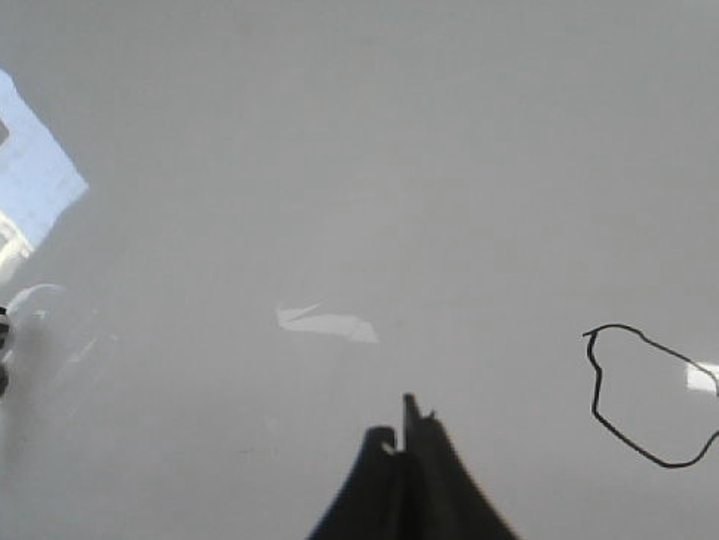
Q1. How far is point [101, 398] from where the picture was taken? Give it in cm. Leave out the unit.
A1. 58.4

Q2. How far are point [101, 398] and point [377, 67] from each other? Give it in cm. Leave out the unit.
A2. 33.1

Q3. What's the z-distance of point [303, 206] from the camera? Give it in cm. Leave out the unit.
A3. 53.4

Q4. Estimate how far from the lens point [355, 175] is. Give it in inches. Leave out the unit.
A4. 20.5

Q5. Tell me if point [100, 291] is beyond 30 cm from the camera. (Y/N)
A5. Y

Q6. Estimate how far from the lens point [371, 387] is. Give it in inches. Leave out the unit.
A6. 18.9

